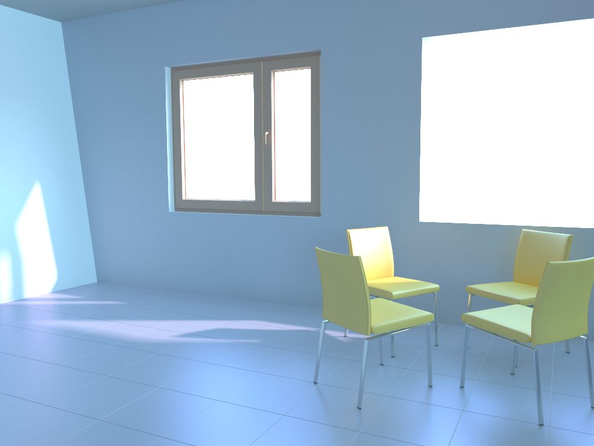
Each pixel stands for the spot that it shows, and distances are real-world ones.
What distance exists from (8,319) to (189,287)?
142 centimetres

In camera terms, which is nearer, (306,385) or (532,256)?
(306,385)

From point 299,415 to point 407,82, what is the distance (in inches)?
94.6

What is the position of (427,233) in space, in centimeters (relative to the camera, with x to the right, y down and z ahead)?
(92, 7, 377)

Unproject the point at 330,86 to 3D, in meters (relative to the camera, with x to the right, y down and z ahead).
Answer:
(0.25, -1.01, 3.99)

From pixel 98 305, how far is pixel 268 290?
1.37 m

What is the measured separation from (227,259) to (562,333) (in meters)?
2.82

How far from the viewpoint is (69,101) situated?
5150 millimetres

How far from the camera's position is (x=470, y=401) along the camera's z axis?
251 cm

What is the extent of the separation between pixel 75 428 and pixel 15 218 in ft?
9.31

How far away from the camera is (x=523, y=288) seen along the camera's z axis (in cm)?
317

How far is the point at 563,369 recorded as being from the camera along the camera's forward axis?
2.90 m

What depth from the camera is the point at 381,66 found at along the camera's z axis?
381 cm

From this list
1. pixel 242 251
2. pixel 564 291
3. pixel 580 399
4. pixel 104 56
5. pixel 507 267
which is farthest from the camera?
pixel 104 56

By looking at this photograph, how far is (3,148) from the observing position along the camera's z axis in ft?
14.8

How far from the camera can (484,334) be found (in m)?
3.51

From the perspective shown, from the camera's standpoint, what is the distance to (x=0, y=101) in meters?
4.51

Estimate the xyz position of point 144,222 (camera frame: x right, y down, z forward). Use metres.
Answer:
(-1.39, -0.01, 4.91)

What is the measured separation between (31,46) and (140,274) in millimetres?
2270

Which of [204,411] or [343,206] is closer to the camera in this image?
[204,411]

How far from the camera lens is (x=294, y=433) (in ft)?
7.27

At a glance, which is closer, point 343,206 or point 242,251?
point 343,206

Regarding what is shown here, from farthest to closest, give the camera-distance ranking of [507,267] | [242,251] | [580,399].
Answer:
1. [242,251]
2. [507,267]
3. [580,399]
